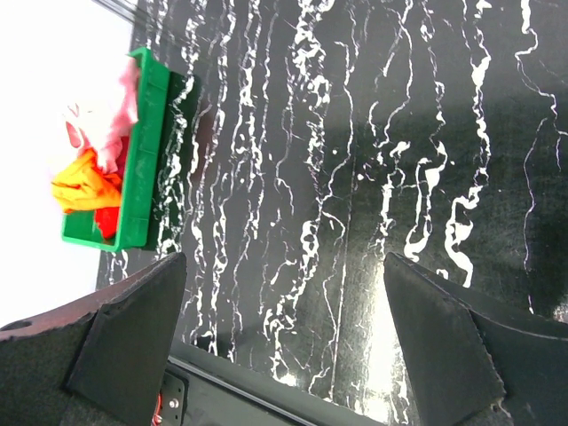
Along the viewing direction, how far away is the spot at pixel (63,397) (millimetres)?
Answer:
69 millimeters
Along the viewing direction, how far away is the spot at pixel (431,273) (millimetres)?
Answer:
117 millimeters
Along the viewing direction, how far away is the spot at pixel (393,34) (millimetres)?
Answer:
395 millimeters
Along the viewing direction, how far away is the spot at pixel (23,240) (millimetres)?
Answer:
686 millimeters
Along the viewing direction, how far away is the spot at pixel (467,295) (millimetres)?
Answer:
97 millimeters
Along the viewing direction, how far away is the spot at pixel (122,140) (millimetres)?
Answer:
627 millimeters
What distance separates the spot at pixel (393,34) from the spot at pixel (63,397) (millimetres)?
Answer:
440 millimeters
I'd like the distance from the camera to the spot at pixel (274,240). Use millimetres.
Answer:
463 millimeters
